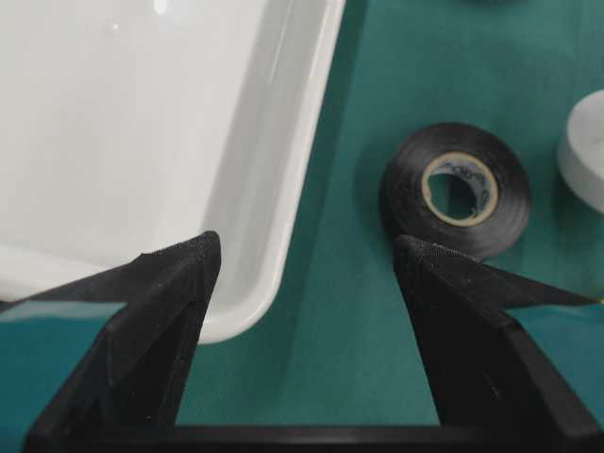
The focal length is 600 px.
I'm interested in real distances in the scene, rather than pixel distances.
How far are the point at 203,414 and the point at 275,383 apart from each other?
33 millimetres

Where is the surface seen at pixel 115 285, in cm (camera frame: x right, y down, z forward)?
(-3.4, 1.2, 11.6)

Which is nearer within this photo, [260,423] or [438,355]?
[438,355]

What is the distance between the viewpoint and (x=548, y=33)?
1.091 feet

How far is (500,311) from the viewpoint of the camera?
101mm

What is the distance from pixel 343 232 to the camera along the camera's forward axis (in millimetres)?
284

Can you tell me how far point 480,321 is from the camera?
107mm

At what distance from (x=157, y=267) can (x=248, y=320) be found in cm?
10.3

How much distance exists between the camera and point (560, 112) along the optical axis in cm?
31.8

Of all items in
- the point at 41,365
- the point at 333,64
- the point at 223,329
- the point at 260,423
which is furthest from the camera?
the point at 333,64

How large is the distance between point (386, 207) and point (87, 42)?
169 millimetres

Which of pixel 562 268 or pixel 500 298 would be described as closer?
pixel 500 298

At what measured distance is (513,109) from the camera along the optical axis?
31.6 centimetres

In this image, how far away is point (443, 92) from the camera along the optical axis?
31.4cm

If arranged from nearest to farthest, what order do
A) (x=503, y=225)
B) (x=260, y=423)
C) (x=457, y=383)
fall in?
(x=457, y=383)
(x=260, y=423)
(x=503, y=225)

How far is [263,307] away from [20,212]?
0.408 feet

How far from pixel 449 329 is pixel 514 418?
3.9 centimetres

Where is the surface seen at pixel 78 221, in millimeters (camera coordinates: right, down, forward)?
(-97, 0, 272)

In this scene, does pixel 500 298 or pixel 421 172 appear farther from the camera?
pixel 421 172

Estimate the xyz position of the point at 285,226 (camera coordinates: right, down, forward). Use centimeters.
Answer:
(-0.3, 0.2, 24.1)

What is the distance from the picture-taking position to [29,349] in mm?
91

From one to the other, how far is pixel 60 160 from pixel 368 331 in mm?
162

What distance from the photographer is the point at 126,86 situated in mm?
295
